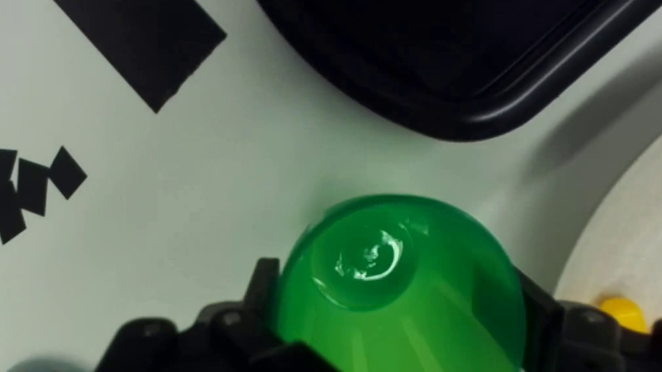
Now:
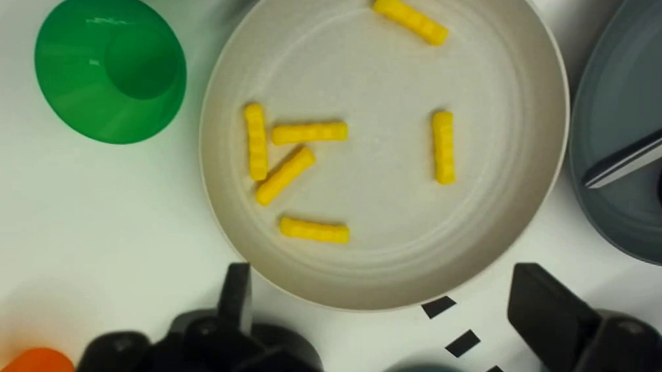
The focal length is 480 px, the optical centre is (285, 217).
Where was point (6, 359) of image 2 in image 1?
out of view
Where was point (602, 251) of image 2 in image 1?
out of view
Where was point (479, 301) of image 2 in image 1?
out of view
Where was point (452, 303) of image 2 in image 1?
out of view
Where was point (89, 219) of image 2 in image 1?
out of view
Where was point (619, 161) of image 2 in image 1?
out of view
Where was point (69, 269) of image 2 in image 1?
out of view
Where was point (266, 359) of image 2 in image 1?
on the gripper
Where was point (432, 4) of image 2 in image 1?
out of view
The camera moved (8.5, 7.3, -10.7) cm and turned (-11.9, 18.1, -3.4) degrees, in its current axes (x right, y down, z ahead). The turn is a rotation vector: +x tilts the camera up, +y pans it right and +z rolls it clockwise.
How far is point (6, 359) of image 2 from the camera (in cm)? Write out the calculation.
Match in image 1: out of view, so can't triangulate
Estimated depth ≈ 39.8 cm
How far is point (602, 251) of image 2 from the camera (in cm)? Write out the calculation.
Match in image 1: out of view, so can't triangulate
Estimated depth ≈ 39.9 cm
